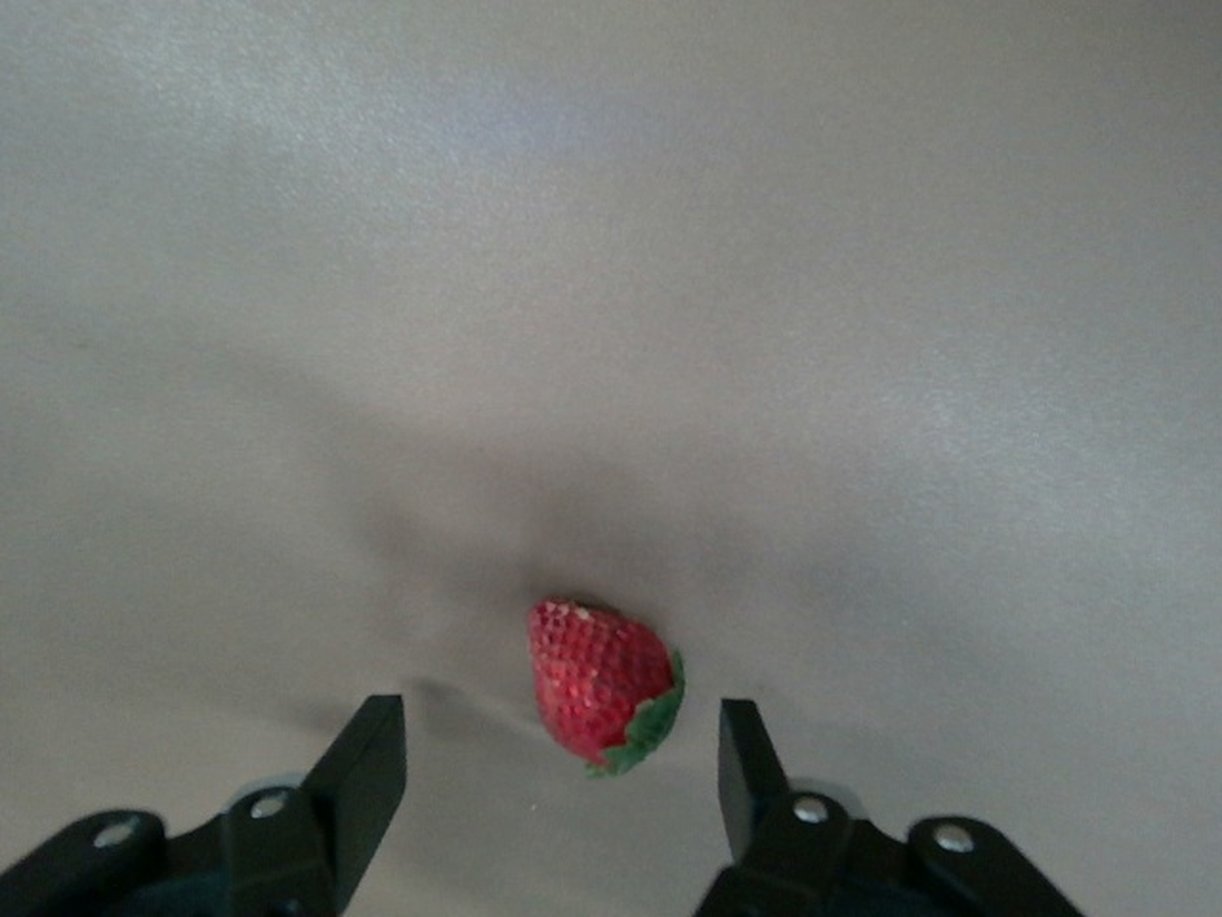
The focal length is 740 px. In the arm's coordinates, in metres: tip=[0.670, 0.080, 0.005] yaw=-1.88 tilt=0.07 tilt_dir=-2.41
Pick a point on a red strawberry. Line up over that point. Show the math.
Red strawberry: at (608, 679)
Where the gripper would land: (567, 730)
Error right in the picture ≈ 0.009 m
Error up in the picture ≈ 0.019 m
Picture right, in the arm's axes = (cos(yaw), sin(yaw)) = (cos(-1.88), sin(-1.88)) = (-0.304, -0.953)
Picture up, in the arm's axes = (-sin(yaw), cos(yaw)) = (0.953, -0.304)
Move = error right * picture right + error up * picture up = 0.009 * (-0.304, -0.953) + 0.019 * (0.953, -0.304) = (0.015, -0.014) m
Target = tip + move = (0.670, 0.080) + (0.015, -0.014) = (0.685, 0.066) m
Distance to move = sqrt(0.015^2 + (-0.014)^2) = 0.021 m
Lined up before the move (within 0.02 m)? 0.021 >= 0.02, so no
